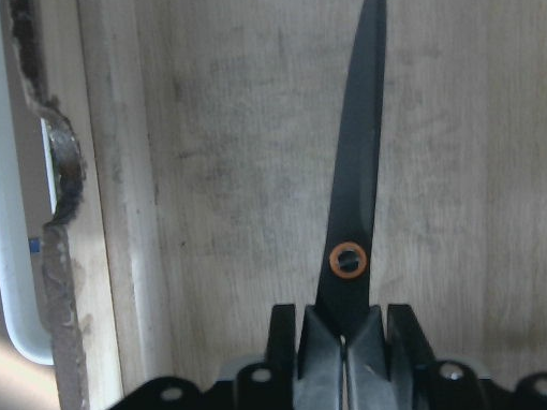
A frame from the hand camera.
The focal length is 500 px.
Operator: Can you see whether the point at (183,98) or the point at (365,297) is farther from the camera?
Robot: The point at (183,98).
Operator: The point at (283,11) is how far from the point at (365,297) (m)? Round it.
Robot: 0.14 m.
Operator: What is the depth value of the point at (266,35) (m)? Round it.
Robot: 0.23 m.
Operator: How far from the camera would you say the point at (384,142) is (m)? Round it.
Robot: 0.23 m.
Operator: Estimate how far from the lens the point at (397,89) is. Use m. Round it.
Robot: 0.22 m.
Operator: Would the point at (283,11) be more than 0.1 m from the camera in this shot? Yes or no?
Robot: Yes.
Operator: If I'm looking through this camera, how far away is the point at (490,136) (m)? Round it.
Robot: 0.22 m.
